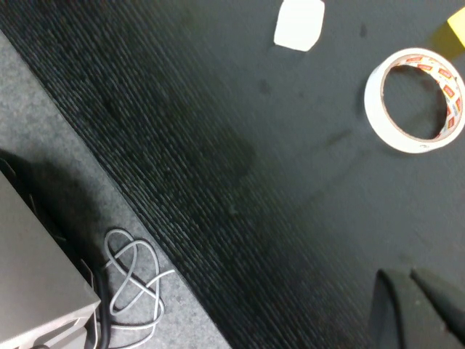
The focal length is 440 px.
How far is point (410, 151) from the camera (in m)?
0.402
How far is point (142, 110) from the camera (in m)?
0.357
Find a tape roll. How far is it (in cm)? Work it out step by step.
Position in the image: (420, 58)
Edges: (414, 48), (414, 153)
Apparent size = 153 − 48 = 105 px
Actual size ≈ 9.5 cm
Depth = focal length × actual size / apparent size = 440 × 9.5 / 105 = 39.8 cm
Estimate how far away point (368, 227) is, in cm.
38.5
